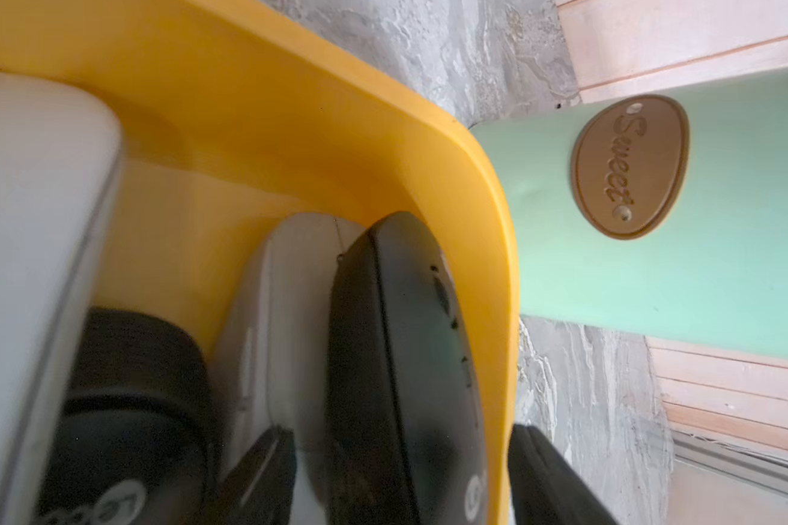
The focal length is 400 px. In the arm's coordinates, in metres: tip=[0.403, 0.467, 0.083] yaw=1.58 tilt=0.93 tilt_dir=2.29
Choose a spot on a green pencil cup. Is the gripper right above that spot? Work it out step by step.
Green pencil cup: at (719, 211)
Spot straight below the gripper: (408, 446)
Gap right in the image ≈ 0.102 m
Gap up in the image ≈ 0.056 m
Image right, in the arm's axes = (cos(yaw), sin(yaw)) = (cos(1.58), sin(1.58)) = (-0.009, 1.000)
Image up, in the arm's axes = (-sin(yaw), cos(yaw)) = (-1.000, -0.009)
Move = gap right * image right + gap up * image up = 0.102 * (-0.009, 1.000) + 0.056 * (-1.000, -0.009) = (-0.057, 0.101) m
Goal = tip + move = (0.403, 0.467) + (-0.057, 0.101) = (0.346, 0.568) m
Length of the move = sqrt((-0.057)^2 + 0.101^2) = 0.116 m
Lined up (within 0.02 m)? 0.116 >= 0.02, so no
